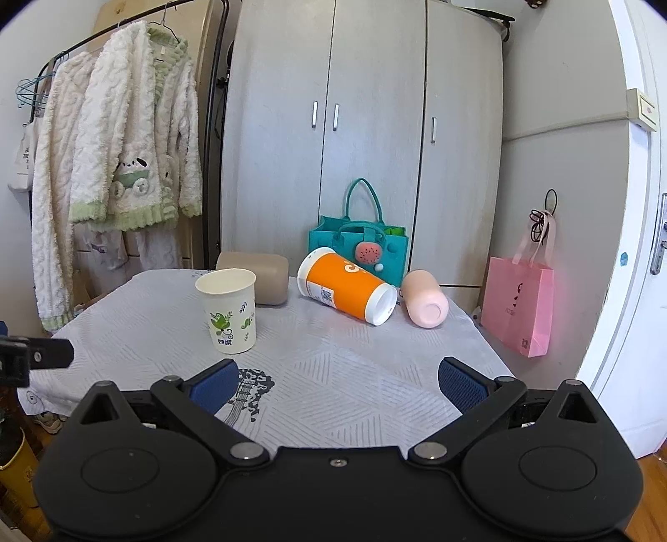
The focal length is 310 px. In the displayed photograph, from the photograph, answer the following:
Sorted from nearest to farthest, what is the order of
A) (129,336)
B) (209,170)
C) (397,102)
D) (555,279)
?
(129,336) → (555,279) → (397,102) → (209,170)

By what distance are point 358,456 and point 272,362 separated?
28.3cm

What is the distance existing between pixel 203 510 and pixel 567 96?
114.7 centimetres

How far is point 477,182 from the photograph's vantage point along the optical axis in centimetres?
108.8

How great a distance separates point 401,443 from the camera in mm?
230

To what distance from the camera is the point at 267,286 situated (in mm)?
438

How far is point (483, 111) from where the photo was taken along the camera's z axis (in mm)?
984

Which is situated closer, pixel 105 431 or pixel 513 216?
pixel 105 431

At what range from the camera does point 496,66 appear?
2.988 ft

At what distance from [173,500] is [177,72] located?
44.40 inches

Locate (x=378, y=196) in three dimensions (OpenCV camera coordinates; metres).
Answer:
(0.148, -0.338, 1.073)

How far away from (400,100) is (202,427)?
117.5 cm

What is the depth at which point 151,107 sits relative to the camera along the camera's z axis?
25.08 inches

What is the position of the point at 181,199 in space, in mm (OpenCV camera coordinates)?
(-532, -312, 934)

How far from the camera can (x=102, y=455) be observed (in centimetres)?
4.4

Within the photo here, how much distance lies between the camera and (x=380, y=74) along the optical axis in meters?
0.912

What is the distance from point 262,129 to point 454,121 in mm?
708

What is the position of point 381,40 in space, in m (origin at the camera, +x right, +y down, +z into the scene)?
(0.162, -0.923, 0.858)

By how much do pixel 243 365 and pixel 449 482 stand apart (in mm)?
297

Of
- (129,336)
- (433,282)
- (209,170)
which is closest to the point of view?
(129,336)

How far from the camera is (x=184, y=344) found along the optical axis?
33.6cm

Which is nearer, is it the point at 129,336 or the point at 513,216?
the point at 129,336

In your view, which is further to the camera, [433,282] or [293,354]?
[433,282]
